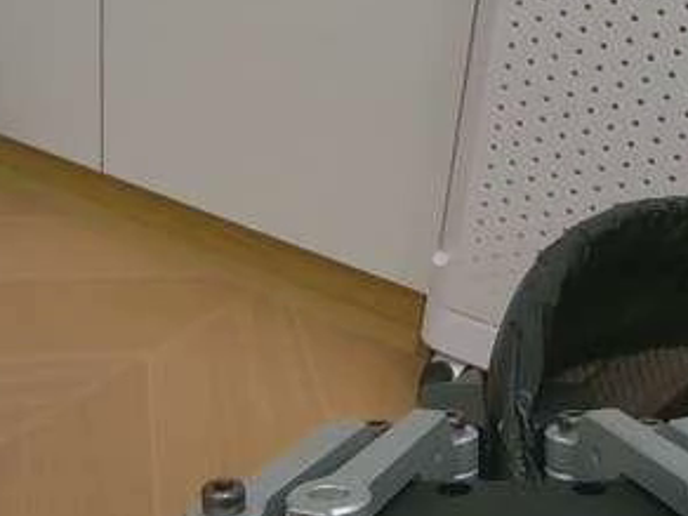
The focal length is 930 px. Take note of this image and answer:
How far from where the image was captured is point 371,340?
0.93 meters

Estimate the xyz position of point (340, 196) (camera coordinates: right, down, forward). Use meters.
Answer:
(-0.002, -0.055, 0.827)

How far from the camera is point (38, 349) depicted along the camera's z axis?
876mm

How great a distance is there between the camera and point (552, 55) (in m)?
0.63

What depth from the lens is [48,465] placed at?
0.74m

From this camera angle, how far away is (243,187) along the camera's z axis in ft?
2.90

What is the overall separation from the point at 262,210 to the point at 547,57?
34.2cm

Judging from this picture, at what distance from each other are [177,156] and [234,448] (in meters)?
0.30

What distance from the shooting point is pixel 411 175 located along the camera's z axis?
77.7 cm

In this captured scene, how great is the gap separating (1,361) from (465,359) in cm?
40.5

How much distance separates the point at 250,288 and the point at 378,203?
0.24 m

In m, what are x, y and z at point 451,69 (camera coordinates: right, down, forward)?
(0.085, -0.148, 0.718)

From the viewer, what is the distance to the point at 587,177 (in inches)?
25.70

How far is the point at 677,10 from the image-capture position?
1.894ft

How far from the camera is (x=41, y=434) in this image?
77.4cm

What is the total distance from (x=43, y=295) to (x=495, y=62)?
53.1 centimetres

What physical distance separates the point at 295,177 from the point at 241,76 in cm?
10.2

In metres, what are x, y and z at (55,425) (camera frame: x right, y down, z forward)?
(-0.228, 0.133, 0.787)
